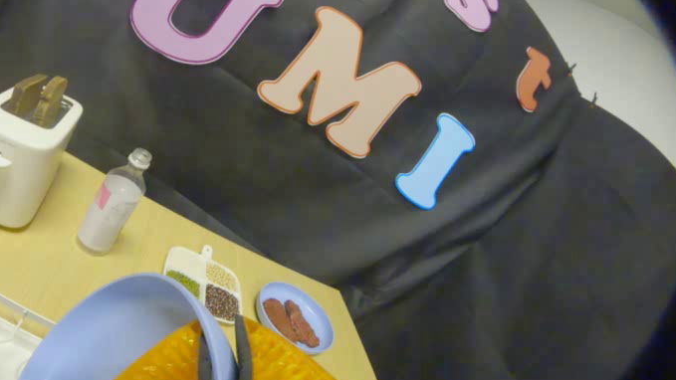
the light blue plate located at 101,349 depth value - 16.0 cm.
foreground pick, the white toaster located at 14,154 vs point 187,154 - The white toaster located at 14,154.
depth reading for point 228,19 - 60.5 cm.
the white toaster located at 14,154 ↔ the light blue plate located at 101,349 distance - 29.2 cm.
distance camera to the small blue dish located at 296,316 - 59.1 cm.
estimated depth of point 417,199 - 93.3 cm.
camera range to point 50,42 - 45.5 cm.
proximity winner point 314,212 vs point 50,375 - Point 50,375.
